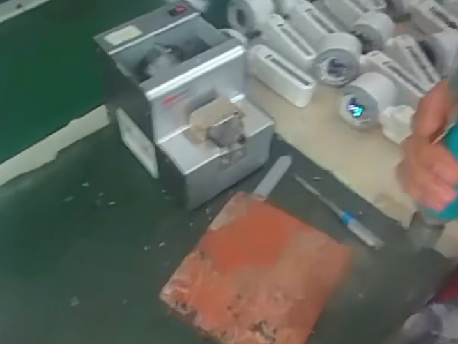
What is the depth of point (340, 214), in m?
0.512
